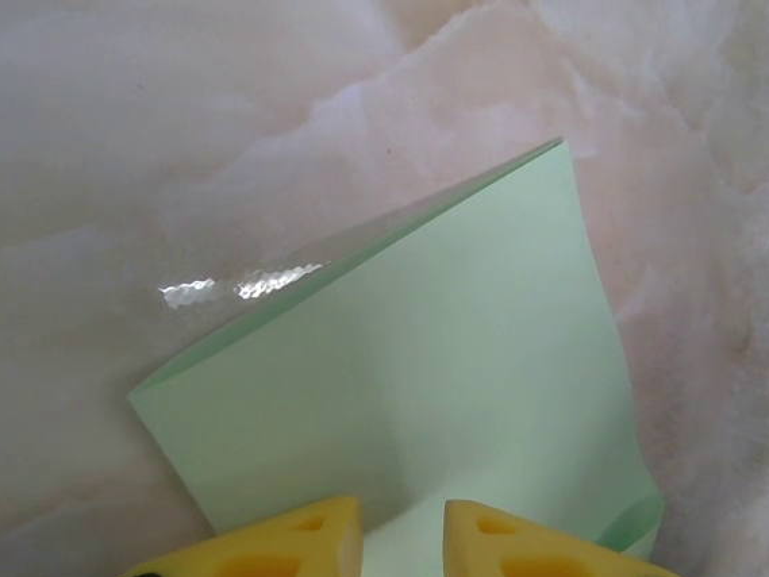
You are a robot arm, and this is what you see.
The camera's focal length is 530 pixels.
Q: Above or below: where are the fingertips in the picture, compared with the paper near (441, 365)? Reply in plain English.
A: The fingertips appear below the paper near (441, 365) in the picture.
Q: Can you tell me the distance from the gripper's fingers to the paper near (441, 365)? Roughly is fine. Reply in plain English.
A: I estimate 3 centimetres.
